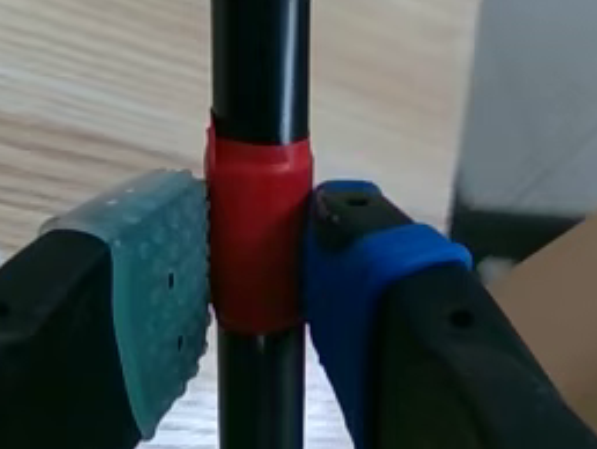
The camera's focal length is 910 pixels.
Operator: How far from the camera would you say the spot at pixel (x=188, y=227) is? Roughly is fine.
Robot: about 11 centimeters
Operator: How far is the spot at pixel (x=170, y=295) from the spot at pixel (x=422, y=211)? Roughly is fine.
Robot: about 30 centimeters
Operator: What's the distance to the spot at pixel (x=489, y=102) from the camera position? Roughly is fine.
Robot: about 136 centimeters
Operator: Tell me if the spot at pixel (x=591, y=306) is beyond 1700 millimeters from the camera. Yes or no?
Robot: no
